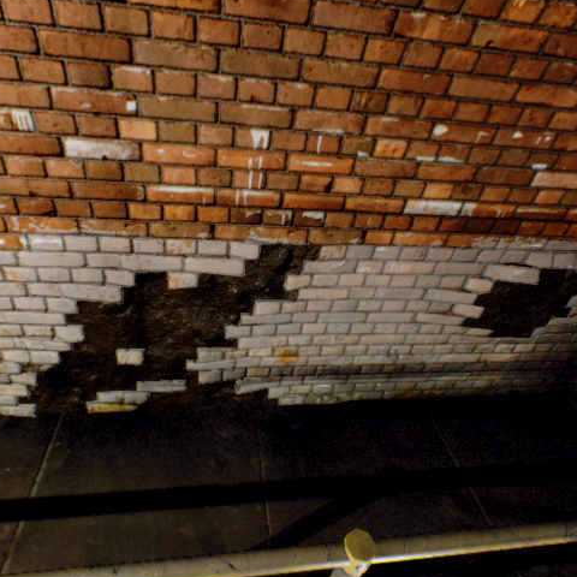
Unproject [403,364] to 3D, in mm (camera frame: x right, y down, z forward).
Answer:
(789, 528, 2718)

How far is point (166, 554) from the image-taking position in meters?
1.88

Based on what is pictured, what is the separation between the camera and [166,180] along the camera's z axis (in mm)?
1681

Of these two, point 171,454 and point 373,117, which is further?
point 171,454

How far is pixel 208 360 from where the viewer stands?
2333mm

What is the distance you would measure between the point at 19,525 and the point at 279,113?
2337 mm

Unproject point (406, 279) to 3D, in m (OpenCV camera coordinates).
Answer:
(0.68, -0.05, 2.27)

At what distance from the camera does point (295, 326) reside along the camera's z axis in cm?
235

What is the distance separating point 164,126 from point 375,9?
0.90 metres

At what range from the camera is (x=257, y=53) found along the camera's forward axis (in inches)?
55.8

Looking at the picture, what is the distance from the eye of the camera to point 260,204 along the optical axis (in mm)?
1830

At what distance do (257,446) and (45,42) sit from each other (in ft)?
7.46

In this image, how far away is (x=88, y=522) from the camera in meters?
1.94

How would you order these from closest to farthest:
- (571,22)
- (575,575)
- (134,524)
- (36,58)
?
(36,58)
(571,22)
(134,524)
(575,575)

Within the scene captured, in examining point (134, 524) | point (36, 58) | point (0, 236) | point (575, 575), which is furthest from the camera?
point (575, 575)

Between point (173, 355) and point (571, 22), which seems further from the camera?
point (173, 355)

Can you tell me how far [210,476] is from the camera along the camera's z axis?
2228 millimetres

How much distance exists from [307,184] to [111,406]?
1.89 metres

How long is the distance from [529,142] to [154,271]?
6.25ft

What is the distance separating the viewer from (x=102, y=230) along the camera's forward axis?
1775mm

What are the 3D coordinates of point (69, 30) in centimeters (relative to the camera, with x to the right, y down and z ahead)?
(-75, -89, 127)

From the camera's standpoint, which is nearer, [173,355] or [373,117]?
[373,117]

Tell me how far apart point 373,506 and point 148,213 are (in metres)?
2.01
